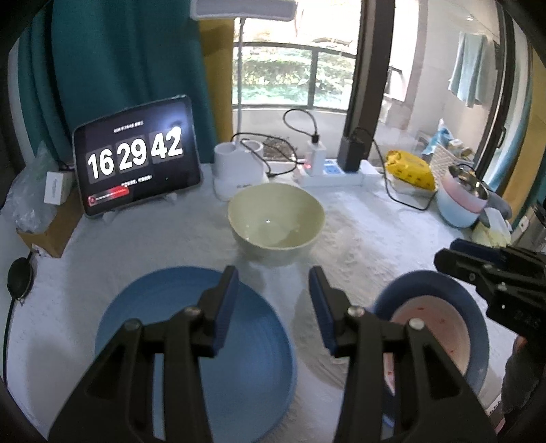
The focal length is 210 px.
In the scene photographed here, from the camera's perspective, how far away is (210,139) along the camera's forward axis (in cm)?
38.0

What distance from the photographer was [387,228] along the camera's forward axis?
0.326 metres

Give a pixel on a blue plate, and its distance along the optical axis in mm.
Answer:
(245, 363), 167 mm

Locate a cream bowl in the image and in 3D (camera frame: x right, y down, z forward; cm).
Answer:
(275,222), at (0.7, 0.2, 31.3)

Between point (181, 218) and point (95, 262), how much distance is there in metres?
0.166

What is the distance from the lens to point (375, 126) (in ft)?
1.586

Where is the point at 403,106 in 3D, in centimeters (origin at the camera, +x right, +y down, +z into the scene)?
(138.6, -119.4, 162.3)

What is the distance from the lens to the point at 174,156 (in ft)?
1.089

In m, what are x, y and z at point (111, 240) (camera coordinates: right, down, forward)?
(-0.261, 0.033, 0.268)

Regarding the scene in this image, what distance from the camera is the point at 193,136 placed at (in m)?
0.338

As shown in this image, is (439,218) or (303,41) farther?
(303,41)

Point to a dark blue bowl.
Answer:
(478, 327)

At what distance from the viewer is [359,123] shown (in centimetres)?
47.9

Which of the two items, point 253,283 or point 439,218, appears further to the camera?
point 439,218

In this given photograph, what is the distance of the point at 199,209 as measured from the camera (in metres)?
0.335

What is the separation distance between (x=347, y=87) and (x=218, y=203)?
2.006m

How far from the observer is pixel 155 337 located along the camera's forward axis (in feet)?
0.210

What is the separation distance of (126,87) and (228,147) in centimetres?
25.3

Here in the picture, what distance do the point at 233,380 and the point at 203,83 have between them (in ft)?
1.385

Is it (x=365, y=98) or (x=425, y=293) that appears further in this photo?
(x=365, y=98)
